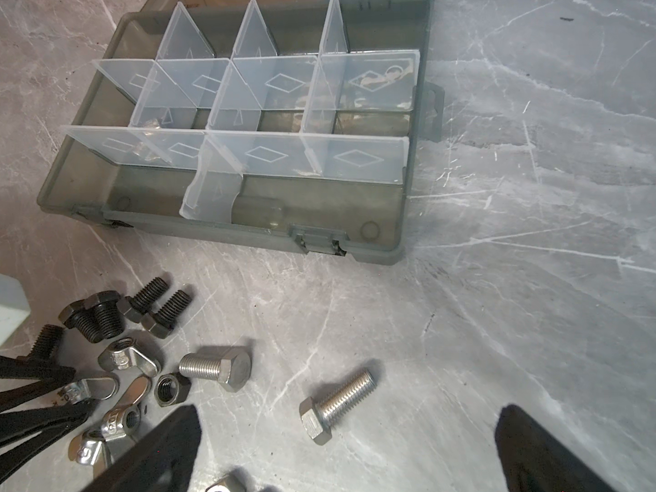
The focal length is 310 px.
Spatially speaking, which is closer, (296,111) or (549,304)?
(549,304)

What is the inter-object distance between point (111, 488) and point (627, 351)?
0.251m

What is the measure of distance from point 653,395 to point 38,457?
431mm

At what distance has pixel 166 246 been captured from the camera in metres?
0.282

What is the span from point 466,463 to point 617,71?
29.1 centimetres

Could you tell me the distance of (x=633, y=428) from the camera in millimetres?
163

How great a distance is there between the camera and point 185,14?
288 millimetres

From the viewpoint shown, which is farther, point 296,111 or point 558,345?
point 296,111

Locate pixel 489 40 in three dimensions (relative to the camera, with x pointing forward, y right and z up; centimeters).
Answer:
(25.9, 14.2, 16.8)

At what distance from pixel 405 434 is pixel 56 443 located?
0.271m

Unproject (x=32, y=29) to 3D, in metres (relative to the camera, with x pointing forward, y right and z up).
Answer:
(0.446, -0.404, 0.278)

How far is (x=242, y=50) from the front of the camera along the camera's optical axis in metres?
0.253

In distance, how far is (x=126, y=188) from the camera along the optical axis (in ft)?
1.020

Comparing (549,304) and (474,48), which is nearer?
(549,304)

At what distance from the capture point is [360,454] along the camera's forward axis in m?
0.196

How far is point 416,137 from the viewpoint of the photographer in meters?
0.196

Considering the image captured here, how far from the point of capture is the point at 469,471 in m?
0.178
